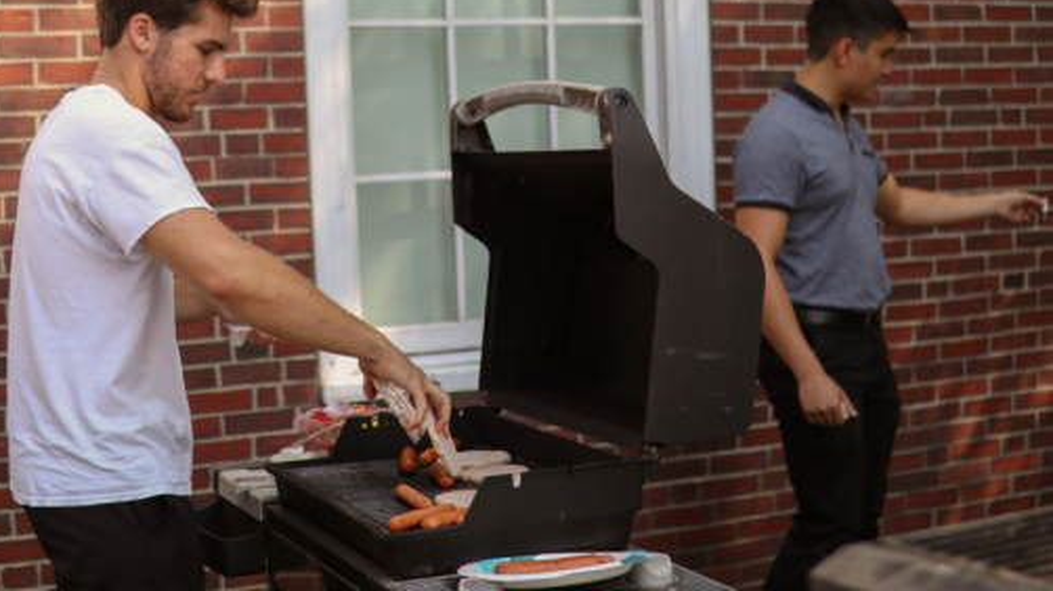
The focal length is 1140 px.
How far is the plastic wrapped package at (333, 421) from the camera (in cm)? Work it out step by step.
Edges: (294, 431), (382, 408)
Physical size ≈ 24.4 cm
Apparent size = √((382 - 294)² + (431 - 408)²) = 91 px
Depth = focal length × physical size / apparent size = 1140 × 24.4 / 91 = 305.7 cm
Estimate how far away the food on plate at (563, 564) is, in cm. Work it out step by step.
Edges: (494, 569), (617, 559)
Physical size ≈ 20.3 cm
Apparent size = √((617 - 494)² + (569 - 559)²) = 123 px
Depth = focal length × physical size / apparent size = 1140 × 20.3 / 123 = 188.1 cm
